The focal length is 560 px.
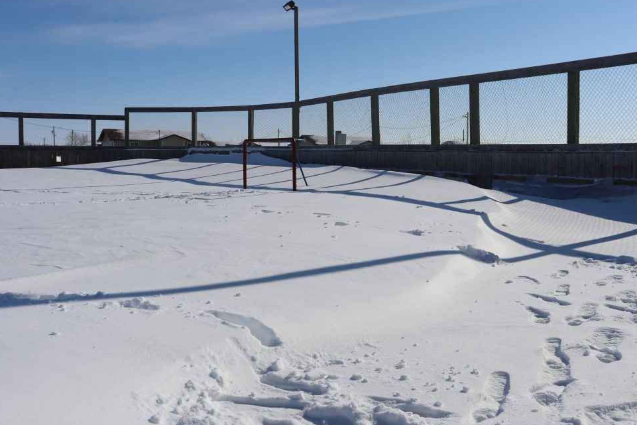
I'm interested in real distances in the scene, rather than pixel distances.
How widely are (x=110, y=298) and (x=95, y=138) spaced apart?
14462 mm

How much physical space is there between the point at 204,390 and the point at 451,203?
6.40m

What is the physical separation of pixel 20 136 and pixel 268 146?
690 centimetres

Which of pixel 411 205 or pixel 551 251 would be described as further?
pixel 411 205

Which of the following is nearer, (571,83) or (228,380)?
(228,380)

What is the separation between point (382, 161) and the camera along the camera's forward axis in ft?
41.0

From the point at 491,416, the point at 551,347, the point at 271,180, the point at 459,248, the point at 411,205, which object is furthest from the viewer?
the point at 271,180

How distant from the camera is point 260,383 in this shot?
2873 mm

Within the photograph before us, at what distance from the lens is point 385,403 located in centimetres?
267

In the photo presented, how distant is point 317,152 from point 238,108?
308 centimetres

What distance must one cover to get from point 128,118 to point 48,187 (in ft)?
20.4

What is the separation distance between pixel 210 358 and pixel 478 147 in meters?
8.60

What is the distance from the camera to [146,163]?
15628 mm

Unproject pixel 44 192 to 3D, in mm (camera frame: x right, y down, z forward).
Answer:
(-4784, -348, 9878)

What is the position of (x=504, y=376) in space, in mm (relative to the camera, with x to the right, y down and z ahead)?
(990, 870, 2987)

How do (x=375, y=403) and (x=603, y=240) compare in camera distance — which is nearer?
(x=375, y=403)

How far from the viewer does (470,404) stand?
2.66 m

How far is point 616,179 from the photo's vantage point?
28.4 feet

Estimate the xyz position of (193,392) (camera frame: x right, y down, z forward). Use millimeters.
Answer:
(-585, 843, 2659)

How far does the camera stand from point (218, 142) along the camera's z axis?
16.2 metres

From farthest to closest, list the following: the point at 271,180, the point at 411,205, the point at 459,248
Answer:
1. the point at 271,180
2. the point at 411,205
3. the point at 459,248

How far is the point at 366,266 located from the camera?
4886mm

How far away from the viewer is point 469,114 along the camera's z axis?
35.0ft
